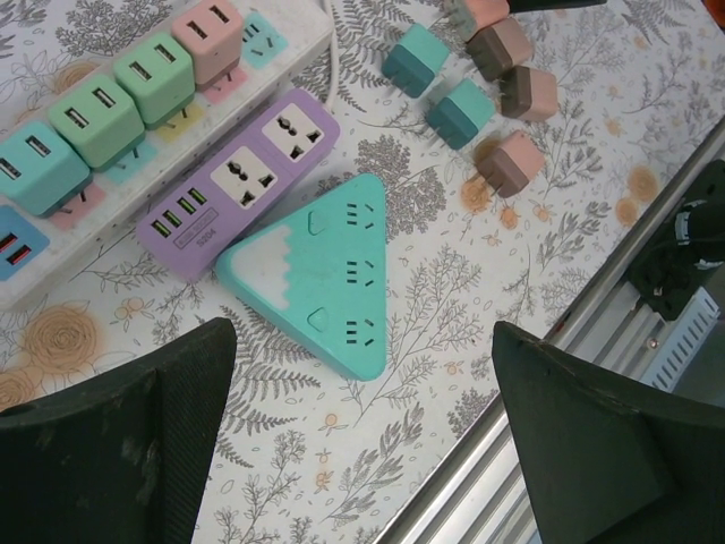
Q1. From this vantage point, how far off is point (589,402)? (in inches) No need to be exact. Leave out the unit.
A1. 3

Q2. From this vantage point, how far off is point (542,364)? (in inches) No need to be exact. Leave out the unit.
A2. 4

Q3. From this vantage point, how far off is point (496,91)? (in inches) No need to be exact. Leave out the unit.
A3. 16

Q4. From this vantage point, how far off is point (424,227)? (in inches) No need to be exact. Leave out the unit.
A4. 15

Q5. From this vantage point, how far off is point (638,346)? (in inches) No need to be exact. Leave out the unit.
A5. 17

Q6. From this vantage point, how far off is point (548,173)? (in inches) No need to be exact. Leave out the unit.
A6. 17

